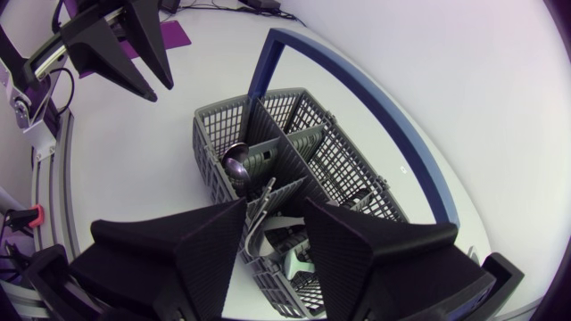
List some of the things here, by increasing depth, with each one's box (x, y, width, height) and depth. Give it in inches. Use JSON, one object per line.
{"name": "gray utensil", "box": [221, 143, 28, 21], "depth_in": 6.9}
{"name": "gray plastic cutlery basket", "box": [193, 88, 214, 230], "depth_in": 9.1}
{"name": "purple mat", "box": [64, 0, 127, 78], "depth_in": 19.8}

